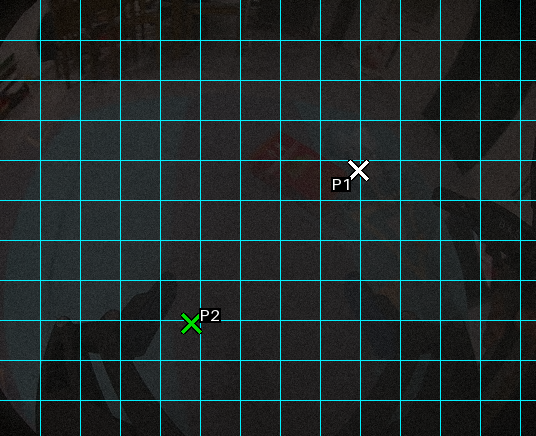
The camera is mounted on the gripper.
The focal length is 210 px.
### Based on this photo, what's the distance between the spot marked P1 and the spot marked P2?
The actual distance between the spot marked P1 and the spot marked P2 is close to 23.0 centimetres.

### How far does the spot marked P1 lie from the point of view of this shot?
Relative to the camera, the spot marked P1 sits at a depth of 22.0 centimetres.

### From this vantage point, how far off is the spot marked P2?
Relative to the camera, the spot marked P2 sits at a depth of 13.1 centimetres.

